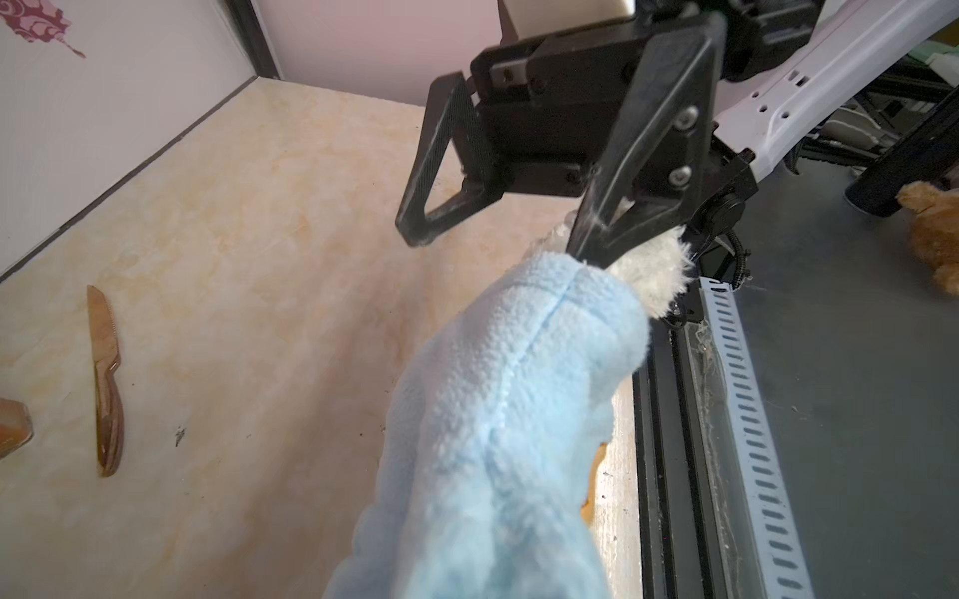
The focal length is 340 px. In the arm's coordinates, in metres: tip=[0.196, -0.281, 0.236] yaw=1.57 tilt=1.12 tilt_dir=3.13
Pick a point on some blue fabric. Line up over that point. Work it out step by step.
Blue fabric: pixel (471, 525)
Where the gripper would land: (482, 478)
Offset right in the picture ≈ -0.002 m
Offset up in the picture ≈ -0.012 m
Picture right, in the arm's axes = (cos(yaw), sin(yaw)) = (cos(1.57), sin(1.57)) = (0.001, 1.000)
Picture up, in the arm's axes = (-sin(yaw), cos(yaw)) = (-1.000, 0.001)
Move = offset right × picture right + offset up × picture up = -0.002 × (0.001, 1.000) + (-0.012) × (-1.000, 0.001) = (0.012, -0.002) m
Goal = tip + move = (0.196, -0.281) + (0.012, -0.002) = (0.208, -0.283) m
Length of the move = √(0.012² + (-0.002)²) = 0.012 m
Lined up before the move (within 0.02 m)? 0.012 < 0.02, so yes
